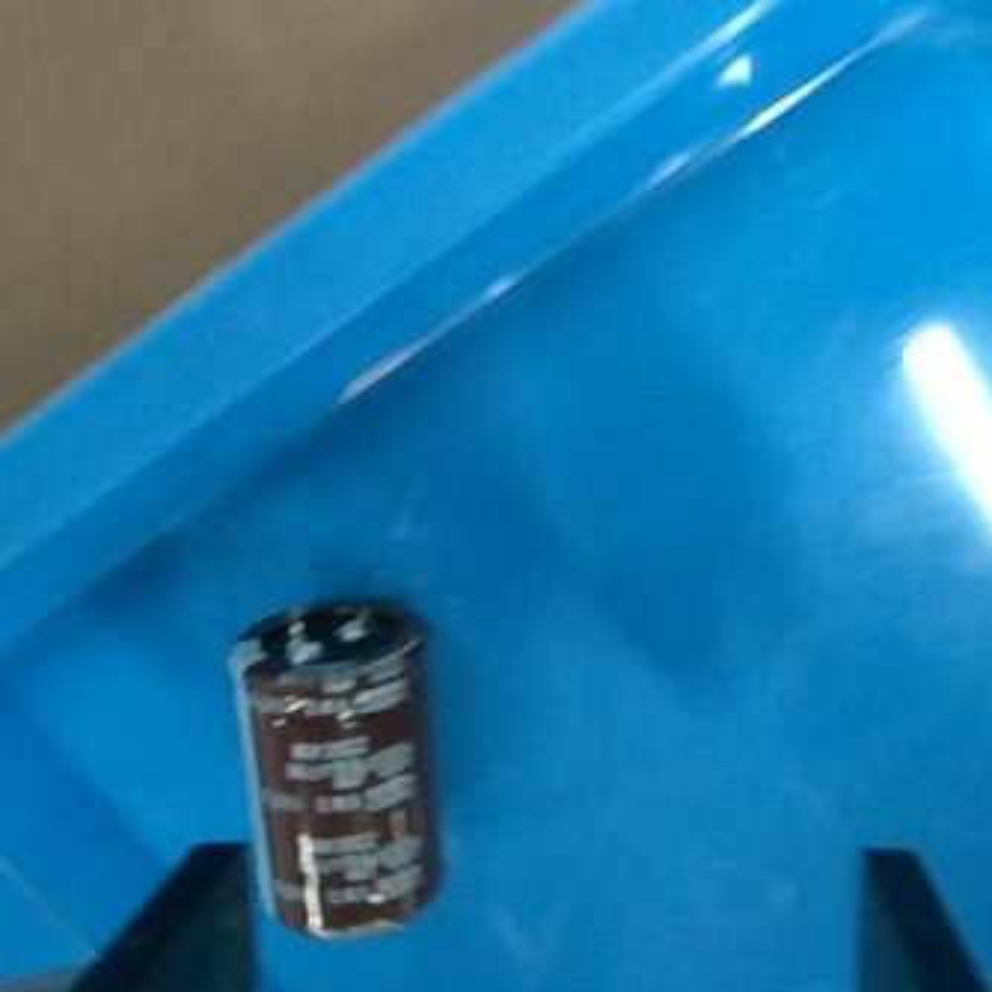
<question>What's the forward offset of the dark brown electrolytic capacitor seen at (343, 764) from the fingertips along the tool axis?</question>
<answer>About 6 mm.</answer>
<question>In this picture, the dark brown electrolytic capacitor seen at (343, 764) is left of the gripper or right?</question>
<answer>Left.</answer>
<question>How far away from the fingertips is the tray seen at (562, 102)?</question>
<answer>About 112 mm.</answer>
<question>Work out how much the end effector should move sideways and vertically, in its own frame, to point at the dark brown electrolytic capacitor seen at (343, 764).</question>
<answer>31 mm to the left, 21 mm up.</answer>
